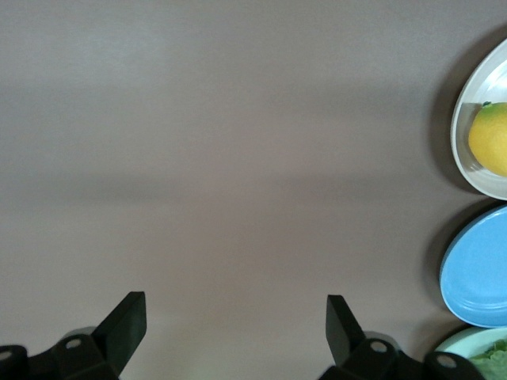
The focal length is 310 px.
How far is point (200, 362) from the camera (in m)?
0.481
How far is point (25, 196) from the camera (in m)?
0.375
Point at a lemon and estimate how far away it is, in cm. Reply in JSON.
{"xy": [489, 138], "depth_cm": 30.9}
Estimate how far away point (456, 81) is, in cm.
33.3
